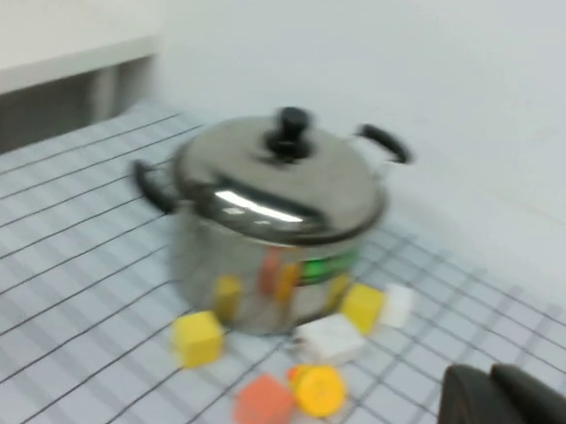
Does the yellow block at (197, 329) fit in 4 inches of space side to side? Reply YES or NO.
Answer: YES
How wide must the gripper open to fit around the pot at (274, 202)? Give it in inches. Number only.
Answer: 9.1
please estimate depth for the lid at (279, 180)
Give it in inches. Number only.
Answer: 21.5
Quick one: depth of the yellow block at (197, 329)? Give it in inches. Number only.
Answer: 22.2
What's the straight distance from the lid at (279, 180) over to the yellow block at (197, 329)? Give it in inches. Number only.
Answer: 6.2
